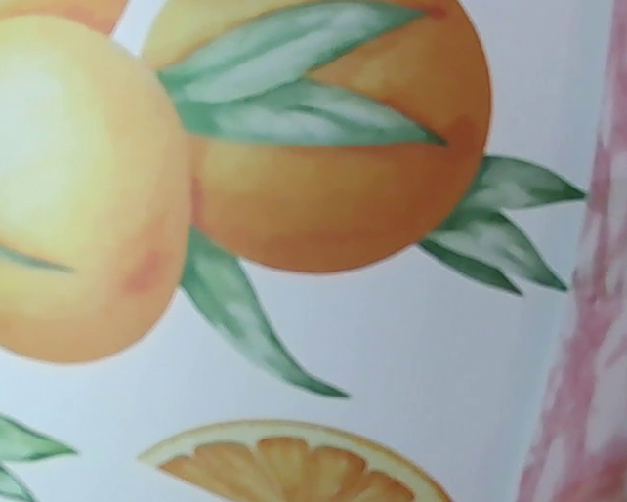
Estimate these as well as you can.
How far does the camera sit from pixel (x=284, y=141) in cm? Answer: Around 49.3 cm.
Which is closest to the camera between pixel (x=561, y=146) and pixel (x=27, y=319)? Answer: Pixel (x=561, y=146).
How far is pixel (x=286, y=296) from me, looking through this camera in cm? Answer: Around 53.1 cm.
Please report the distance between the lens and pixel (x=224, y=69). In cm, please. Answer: Around 47.9 cm.
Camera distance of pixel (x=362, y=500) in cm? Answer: Around 58.9 cm.
